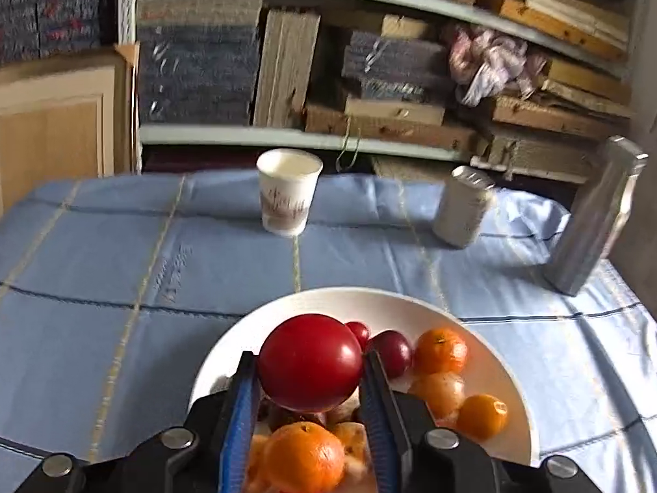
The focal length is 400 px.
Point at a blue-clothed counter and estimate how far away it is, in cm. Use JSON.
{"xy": [54, 293], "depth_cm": 35.1}
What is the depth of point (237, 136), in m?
1.26
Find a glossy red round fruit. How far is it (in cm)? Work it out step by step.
Pixel: (311, 371)
Opposite edges: (257, 363), (362, 363)
Span in the image = 362 - 257 = 105 px
True span ~ 3.1 cm
Depth = focal length * true span / span in the image = 400 * 3.1 / 105 = 11.8 cm
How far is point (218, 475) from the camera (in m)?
0.07
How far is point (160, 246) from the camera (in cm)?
43.2
